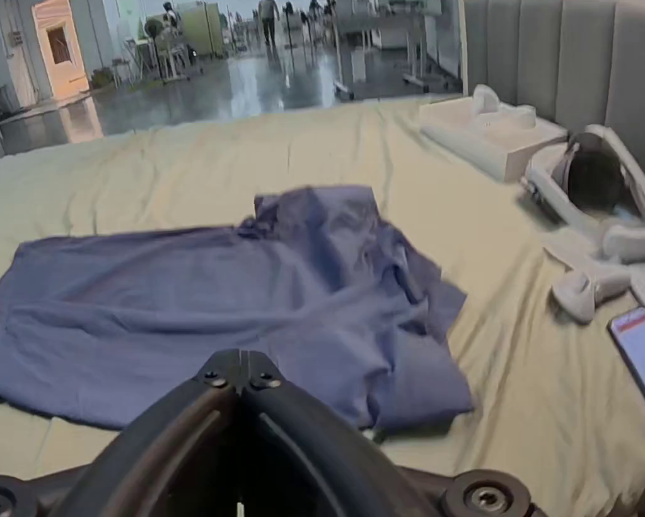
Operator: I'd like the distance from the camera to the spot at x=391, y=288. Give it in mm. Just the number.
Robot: 390
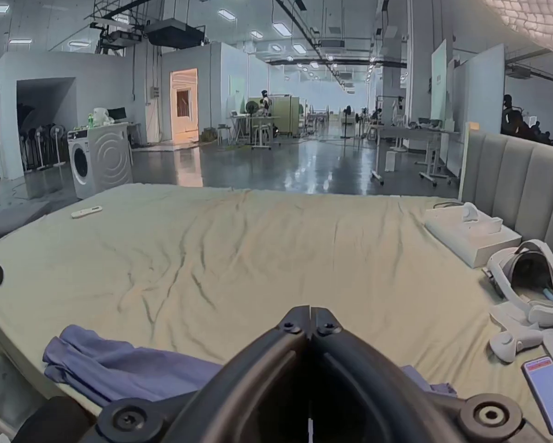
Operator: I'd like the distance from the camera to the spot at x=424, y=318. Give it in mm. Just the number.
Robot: 446
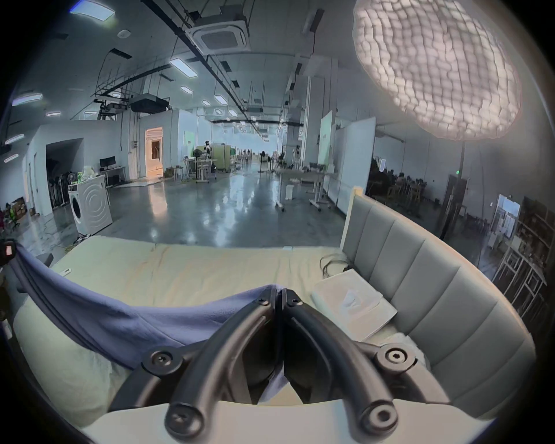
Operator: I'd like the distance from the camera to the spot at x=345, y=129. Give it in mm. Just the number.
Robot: 2807
